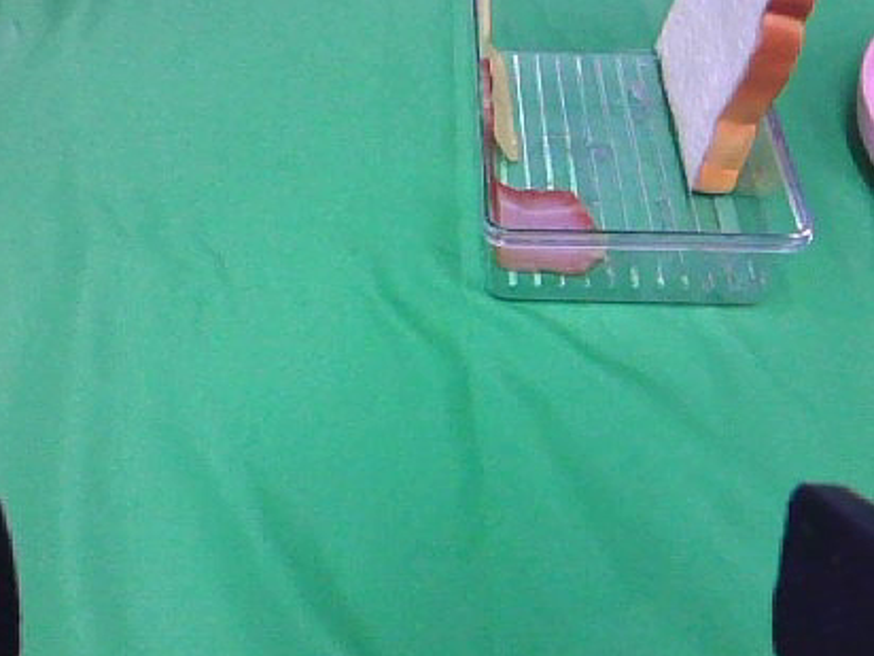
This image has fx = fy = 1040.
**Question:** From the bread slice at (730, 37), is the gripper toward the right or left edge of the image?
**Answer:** left

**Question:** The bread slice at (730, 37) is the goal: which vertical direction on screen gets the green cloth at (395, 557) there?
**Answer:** up

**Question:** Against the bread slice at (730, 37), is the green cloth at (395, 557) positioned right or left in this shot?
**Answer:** left

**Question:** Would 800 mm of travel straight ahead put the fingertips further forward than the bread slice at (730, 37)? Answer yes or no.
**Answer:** Yes.

